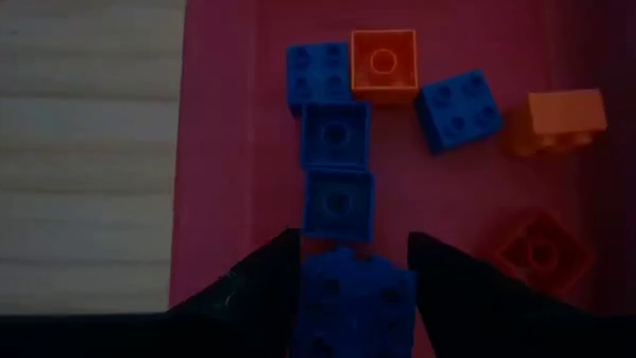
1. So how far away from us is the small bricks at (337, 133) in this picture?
Maybe 169 mm.
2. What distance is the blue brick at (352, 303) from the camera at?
That's 88 mm.
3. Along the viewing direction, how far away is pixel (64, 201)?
The depth is 193 mm.
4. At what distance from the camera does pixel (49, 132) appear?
The depth is 201 mm.
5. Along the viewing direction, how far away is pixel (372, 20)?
It's about 199 mm away.
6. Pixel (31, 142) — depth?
Maybe 201 mm.
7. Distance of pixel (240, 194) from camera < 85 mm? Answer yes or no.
no
